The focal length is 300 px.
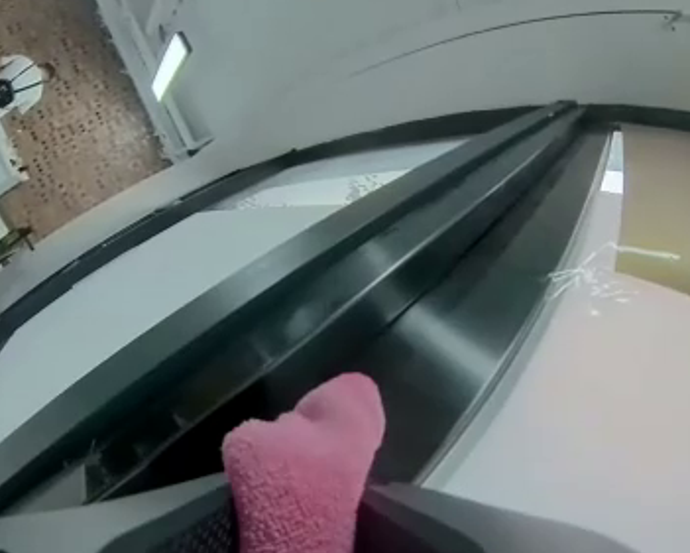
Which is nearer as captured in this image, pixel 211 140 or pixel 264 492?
pixel 264 492

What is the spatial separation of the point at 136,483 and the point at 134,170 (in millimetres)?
3859

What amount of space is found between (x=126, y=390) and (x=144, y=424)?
0.023 meters

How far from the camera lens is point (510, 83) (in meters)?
0.972

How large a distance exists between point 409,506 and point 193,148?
378.2 cm

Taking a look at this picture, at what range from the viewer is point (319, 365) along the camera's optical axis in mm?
166

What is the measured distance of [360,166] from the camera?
1.313 metres

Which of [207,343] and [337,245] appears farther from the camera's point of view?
[337,245]

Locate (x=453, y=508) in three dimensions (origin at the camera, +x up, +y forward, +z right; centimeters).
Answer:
(-6.4, 6.9, 3.3)

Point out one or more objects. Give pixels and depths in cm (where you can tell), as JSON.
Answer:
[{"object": "pink cloth", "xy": [299, 528], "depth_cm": 7.0}, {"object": "frosted glass", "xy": [689, 418]}]

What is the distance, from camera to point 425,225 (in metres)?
0.244

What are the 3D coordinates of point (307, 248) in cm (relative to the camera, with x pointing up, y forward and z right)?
(2.1, 22.8, -2.8)

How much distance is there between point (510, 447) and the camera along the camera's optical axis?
12.5cm

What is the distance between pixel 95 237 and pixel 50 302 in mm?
936

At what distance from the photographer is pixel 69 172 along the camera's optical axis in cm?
241.1

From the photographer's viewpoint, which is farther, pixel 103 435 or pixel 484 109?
pixel 484 109

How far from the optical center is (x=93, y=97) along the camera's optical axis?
7.964 feet

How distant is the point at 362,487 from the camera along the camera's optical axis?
0.086 meters
